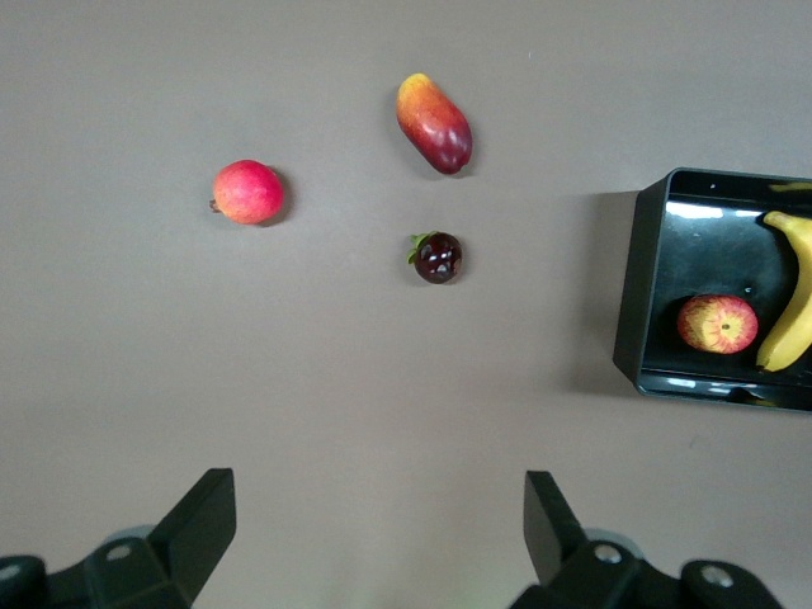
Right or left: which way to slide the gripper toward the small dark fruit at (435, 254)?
right
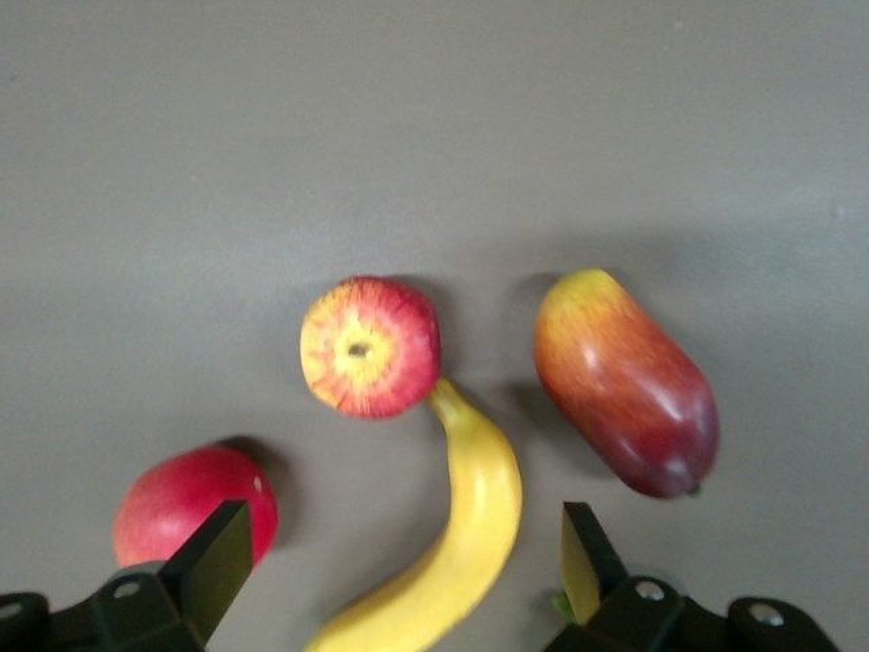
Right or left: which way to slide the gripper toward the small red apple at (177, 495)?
left
